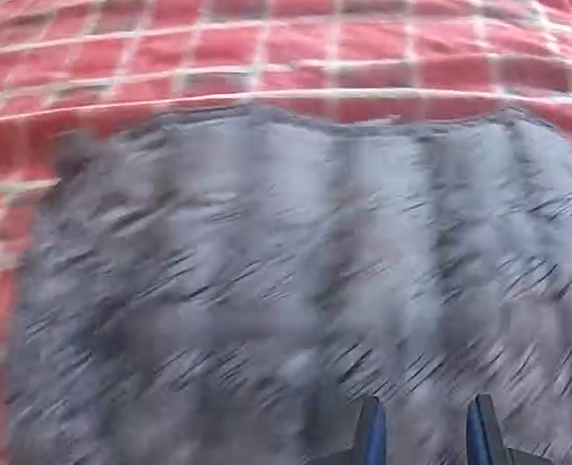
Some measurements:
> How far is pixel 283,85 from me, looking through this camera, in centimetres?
31.2 centimetres.
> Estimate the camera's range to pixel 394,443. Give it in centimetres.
14.9 centimetres.
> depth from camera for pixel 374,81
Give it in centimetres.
30.3 centimetres.
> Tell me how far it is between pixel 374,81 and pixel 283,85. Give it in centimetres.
5.3 centimetres.
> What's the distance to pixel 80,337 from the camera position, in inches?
7.1 inches.
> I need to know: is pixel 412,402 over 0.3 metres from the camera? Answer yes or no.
No.
